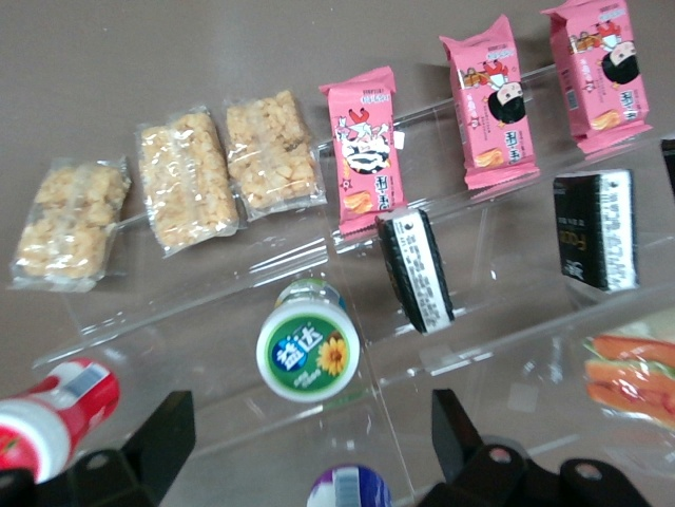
1. what is distance of the point at x=232, y=325 to the camera
Report lengths in cm. Digits only.
38.4
2. what is distance of the green gum @ x=307, y=352 to the camera
Report lengths in cm. Digits only.
21.6
3. what is distance of the rice-cracker bags @ x=188, y=192 to the camera
Report lengths in cm. Digits only.
33.2
4. what is distance of the point at x=636, y=295 to the camera
Report lengths in cm. Digits only.
25.5
